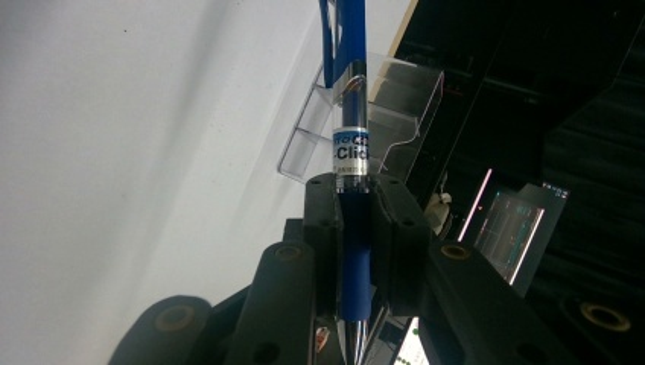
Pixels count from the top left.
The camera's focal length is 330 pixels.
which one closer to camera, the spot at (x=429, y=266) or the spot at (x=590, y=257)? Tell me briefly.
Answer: The spot at (x=429, y=266) is nearer the lens.
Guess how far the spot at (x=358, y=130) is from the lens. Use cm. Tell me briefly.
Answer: Around 9 cm.
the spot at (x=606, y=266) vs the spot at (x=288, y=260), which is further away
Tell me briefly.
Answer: The spot at (x=606, y=266) sits farther back.
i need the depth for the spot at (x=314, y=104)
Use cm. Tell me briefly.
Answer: About 29 cm.
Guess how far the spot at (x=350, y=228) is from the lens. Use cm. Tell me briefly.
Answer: Looks like 9 cm.
